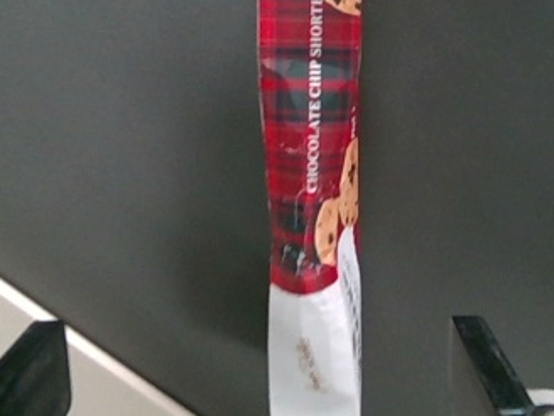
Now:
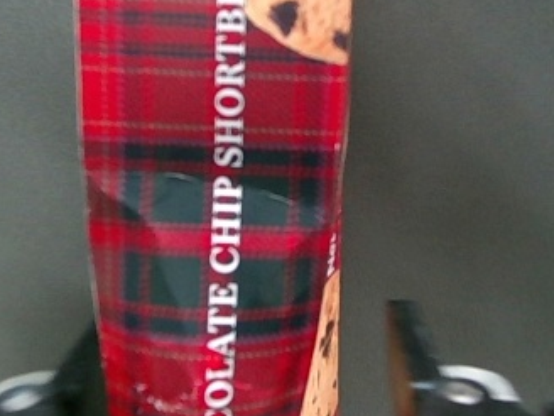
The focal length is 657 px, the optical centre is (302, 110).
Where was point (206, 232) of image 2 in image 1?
[307, 82]
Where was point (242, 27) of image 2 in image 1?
[321, 2]
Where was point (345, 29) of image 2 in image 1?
[359, 2]
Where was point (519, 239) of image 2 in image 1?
[456, 118]
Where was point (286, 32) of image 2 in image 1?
[337, 4]
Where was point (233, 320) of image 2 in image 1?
[319, 115]
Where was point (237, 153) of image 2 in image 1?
[319, 50]
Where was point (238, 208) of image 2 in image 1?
[319, 72]
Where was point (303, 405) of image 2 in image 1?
[345, 158]
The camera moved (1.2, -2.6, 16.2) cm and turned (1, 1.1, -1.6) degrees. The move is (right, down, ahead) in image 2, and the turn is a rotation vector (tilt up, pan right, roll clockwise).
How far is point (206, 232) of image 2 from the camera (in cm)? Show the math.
In image 1: (307, 82)
Lens distortion: small
With the camera's turn undone = (307, 82) rotated by (-1, -1.1, 1.6) degrees = (295, 93)
Shift in y = 93 − 232 = -139 px
Pixels from centre = 93 − 110 = -17 px
Depth = (focal length × move down − pixels from centre × move ahead) ÷ shift = (657 × (-2.6) − (-17) × 16.2) ÷ (-139) = (-1708.2 − (-275.4)) ÷ (-139) = -1432.8 ÷ (-139) = 10.3 cm
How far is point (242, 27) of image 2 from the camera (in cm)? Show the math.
In image 1: (321, 2)
Lens distortion: small
With the camera's turn undone = (321, 2) rotated by (-1, -1.1, 1.6) degrees = (311, 14)
Shift in x = 311 − 242 = 69 px
Pixels from centre = 311 − 302 = 9 px
Depth = (focal length × move right − pixels from centre × move ahead) ÷ shift = (657 × 1.2 − 9 × 16.2) ÷ 69 = (788.4 − 145.8) ÷ 69 = 642.6 ÷ 69 = 9.3 cm
